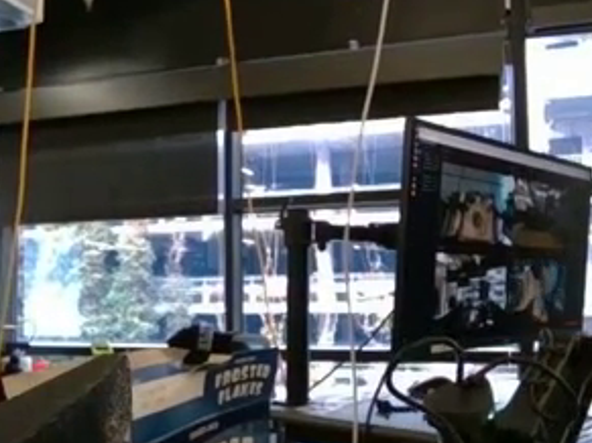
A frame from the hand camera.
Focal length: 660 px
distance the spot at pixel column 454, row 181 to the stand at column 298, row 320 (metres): 0.44
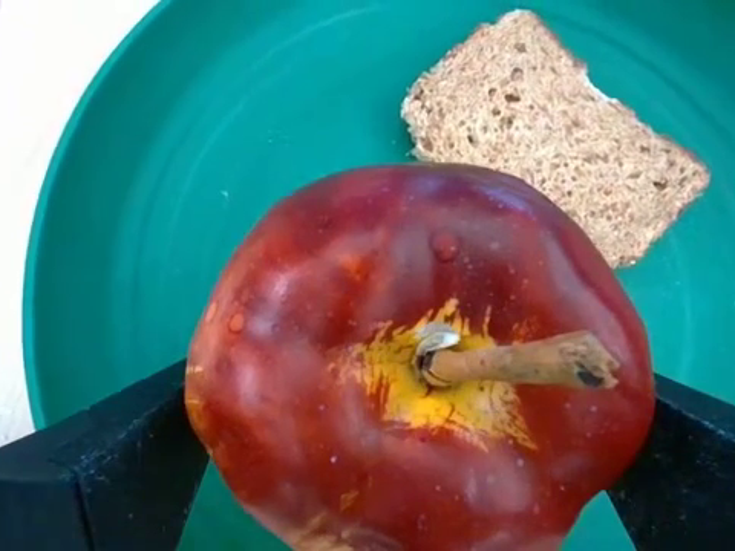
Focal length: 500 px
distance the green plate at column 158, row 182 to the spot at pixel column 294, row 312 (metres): 0.11
